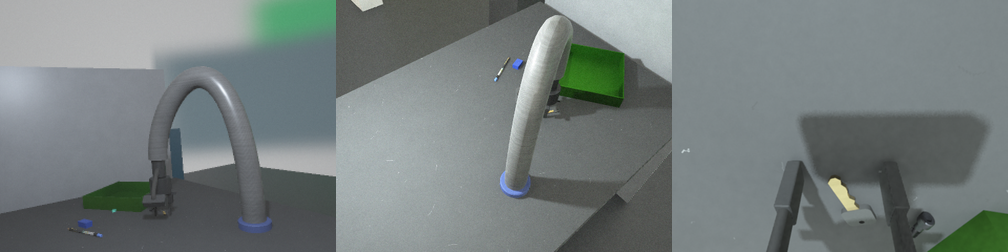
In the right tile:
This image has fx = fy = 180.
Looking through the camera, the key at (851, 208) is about 115 mm away.
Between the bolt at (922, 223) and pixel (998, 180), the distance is 49 mm.
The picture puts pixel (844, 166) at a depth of 95 mm.
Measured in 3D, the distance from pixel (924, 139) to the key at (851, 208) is 64 mm.
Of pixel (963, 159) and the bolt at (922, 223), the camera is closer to pixel (963, 159).
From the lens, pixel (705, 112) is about 77 mm away.
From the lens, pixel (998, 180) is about 98 mm away.
